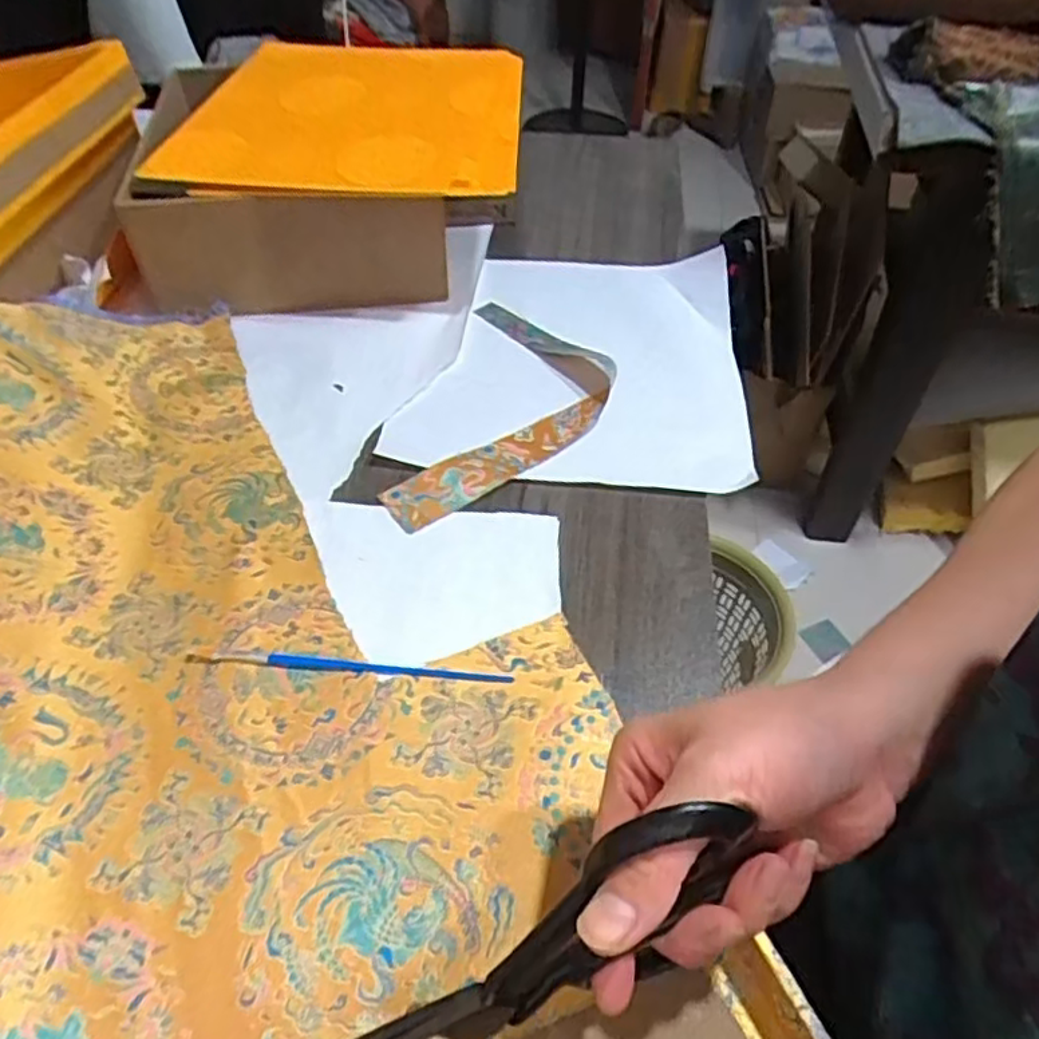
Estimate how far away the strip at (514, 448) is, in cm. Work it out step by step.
Edge pixels: (522, 317), (408, 533)
Real size parallel to the image plane: about 16.4 cm
Size in the image = sqrt((522 - 408)^2 + (533 - 317)^2) = 244 px
Focal length: about 770 px
Distance from the camera = focal length * real size / size in the image = 770 * 16.4 / 244 = 51.8 cm
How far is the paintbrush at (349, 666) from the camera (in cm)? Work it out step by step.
Edge pixels: (188, 656), (513, 676)
Real size parallel to the image plane: about 16.5 cm
Size in the image = sqrt((513 - 188)^2 + (676 - 656)^2) = 326 px
Distance from the camera = focal length * real size / size in the image = 770 * 16.5 / 326 = 39.0 cm
